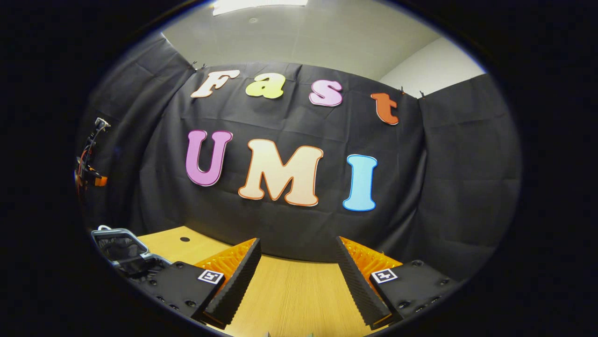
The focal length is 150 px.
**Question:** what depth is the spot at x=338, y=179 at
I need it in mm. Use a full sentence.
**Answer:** From the viewpoint of this photo, the spot at x=338, y=179 is 690 mm away.

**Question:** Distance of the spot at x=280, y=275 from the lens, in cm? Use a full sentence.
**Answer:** Measured from the camera, the spot at x=280, y=275 is 48.7 cm away.

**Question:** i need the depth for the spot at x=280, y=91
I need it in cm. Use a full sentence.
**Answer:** Seen from the camera, the spot at x=280, y=91 lies at a depth of 76.6 cm.

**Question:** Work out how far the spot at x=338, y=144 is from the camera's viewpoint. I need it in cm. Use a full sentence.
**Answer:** The spot at x=338, y=144 is at a depth of 72.2 cm.

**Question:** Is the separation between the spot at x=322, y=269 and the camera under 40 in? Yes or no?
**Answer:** Yes

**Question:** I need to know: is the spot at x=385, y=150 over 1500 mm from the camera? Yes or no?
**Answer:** No

